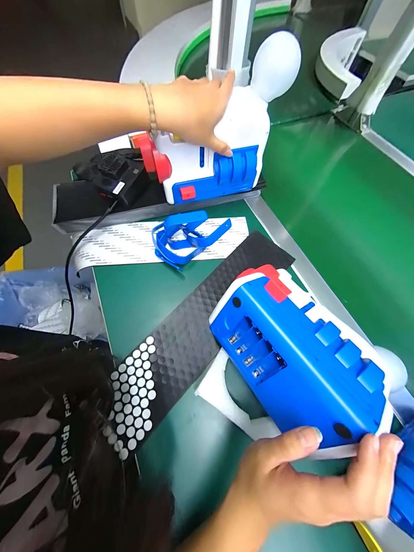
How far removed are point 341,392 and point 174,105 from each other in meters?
0.326

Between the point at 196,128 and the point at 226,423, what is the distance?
0.394 metres

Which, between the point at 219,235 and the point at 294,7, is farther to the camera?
the point at 294,7

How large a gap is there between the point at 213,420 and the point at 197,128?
39.4cm

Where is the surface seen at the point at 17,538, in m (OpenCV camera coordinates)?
(-0.135, 0.187, 0.139)

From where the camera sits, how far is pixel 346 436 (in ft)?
0.508

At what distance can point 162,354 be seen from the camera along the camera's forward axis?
30.5cm

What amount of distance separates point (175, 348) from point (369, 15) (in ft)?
5.076

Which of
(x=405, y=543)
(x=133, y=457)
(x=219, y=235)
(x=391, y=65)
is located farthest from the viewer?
(x=391, y=65)

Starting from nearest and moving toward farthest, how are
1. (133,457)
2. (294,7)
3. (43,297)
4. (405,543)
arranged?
1. (405,543)
2. (133,457)
3. (43,297)
4. (294,7)

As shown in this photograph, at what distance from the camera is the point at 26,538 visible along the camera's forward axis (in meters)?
0.140

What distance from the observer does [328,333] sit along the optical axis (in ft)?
0.658

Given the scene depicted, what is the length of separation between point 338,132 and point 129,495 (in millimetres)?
971

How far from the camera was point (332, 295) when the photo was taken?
34.5cm

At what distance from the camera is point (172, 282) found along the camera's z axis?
1.163ft

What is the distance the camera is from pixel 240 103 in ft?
0.915

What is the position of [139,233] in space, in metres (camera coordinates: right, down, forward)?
(-0.137, -0.086, 0.396)

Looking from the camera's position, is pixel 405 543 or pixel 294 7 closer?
pixel 405 543

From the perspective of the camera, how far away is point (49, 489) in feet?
0.537

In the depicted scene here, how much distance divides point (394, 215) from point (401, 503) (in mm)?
627

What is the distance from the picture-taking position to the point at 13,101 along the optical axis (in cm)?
17.4

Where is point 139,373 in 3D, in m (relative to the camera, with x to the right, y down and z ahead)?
(-0.102, 0.147, 0.294)

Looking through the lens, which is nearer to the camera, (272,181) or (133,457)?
(133,457)
